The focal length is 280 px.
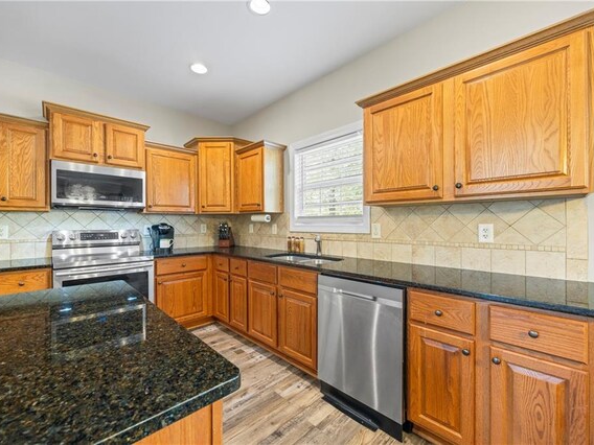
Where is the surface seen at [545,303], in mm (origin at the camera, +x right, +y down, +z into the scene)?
(1046, 343, 1228)

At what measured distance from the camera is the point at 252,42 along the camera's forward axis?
2380 millimetres

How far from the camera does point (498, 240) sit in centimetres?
184

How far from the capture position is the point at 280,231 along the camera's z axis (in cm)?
342

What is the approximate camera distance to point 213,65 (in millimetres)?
2703

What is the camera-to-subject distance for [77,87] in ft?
9.69

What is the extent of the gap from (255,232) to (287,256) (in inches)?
34.9

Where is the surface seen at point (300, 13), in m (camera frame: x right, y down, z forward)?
(0.02, -1.55, 2.07)

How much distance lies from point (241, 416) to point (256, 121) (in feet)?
11.0

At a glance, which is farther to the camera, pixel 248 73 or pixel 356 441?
pixel 248 73

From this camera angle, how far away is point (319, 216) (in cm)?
301

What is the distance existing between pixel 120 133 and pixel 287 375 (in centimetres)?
288

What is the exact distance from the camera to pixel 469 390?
1.43 metres

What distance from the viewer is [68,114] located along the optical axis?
2555 mm

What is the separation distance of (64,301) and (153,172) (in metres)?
2.38

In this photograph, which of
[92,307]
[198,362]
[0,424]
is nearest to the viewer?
[0,424]

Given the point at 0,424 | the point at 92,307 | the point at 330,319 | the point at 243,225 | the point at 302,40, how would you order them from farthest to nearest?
the point at 243,225
the point at 302,40
the point at 330,319
the point at 92,307
the point at 0,424

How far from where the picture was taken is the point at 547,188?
1448 millimetres

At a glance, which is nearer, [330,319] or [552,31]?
[552,31]

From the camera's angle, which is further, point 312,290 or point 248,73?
point 248,73

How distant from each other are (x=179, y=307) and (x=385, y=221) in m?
2.35

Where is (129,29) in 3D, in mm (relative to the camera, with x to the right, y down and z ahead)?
(-1351, -1548, 2203)

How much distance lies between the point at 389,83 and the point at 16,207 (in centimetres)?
342
